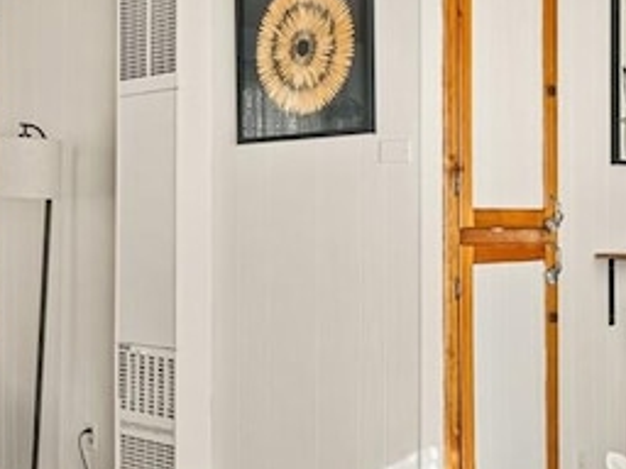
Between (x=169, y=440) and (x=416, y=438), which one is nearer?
(x=416, y=438)

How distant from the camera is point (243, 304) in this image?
370 cm

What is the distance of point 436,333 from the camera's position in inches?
125

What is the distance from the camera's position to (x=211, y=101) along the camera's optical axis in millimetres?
3807

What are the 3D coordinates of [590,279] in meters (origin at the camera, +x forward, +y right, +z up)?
(3.93, 1.01, -0.16)

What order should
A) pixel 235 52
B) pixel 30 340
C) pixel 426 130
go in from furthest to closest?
pixel 30 340 → pixel 235 52 → pixel 426 130

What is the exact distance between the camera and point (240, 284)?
3711mm

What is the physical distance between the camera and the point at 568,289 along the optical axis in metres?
3.81

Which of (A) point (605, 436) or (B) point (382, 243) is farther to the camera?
(A) point (605, 436)

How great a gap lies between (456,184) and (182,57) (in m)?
1.13

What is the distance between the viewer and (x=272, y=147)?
11.8 ft

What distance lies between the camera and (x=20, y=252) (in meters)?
4.78

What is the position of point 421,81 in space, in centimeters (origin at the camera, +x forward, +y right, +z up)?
(316, 32, 45)

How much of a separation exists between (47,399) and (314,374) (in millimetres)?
1635

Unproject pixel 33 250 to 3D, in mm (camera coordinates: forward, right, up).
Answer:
(4714, -1209, -67)

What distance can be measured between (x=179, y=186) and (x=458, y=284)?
107 cm

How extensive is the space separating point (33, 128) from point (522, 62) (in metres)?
2.18

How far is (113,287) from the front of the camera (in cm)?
432

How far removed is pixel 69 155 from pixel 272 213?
127 cm

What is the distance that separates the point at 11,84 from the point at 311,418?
2.29 meters

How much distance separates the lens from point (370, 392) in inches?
130

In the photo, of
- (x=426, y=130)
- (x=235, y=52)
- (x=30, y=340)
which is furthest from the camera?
(x=30, y=340)
